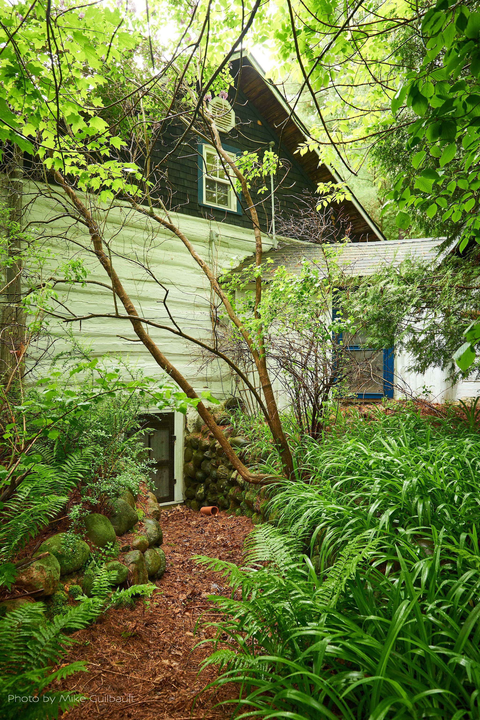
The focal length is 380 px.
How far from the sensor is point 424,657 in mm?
1536

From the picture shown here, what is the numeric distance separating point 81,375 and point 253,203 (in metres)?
4.87

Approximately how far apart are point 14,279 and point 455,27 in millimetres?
3950

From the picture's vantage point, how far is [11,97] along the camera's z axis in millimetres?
2271

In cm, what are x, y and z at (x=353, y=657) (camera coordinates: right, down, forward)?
(43, 113, 146)

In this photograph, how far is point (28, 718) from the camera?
4.31 feet

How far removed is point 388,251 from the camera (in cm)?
733

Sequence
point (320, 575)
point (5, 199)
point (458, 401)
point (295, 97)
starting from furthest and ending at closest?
1. point (458, 401)
2. point (5, 199)
3. point (295, 97)
4. point (320, 575)

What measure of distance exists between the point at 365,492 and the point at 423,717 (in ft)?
5.00

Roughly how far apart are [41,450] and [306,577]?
7.42ft

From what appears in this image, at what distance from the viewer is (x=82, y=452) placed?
3.15m

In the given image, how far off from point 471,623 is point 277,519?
2.40m

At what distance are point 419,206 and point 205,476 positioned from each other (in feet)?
15.8

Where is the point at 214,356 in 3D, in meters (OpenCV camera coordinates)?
(-0.43, -0.05, 6.42)

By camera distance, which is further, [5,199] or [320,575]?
[5,199]

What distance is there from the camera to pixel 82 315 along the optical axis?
5.63 m

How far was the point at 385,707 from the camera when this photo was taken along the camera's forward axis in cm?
117

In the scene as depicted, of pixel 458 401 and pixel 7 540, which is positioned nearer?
pixel 7 540

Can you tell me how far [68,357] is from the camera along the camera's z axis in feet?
16.4

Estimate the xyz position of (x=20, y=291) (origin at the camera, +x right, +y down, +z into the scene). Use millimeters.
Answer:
(-2695, -839, 4715)

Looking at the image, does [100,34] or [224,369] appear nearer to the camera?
[100,34]

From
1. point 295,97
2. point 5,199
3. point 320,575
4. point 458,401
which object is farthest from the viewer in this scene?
point 458,401

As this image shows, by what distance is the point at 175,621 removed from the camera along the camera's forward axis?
2.84 m
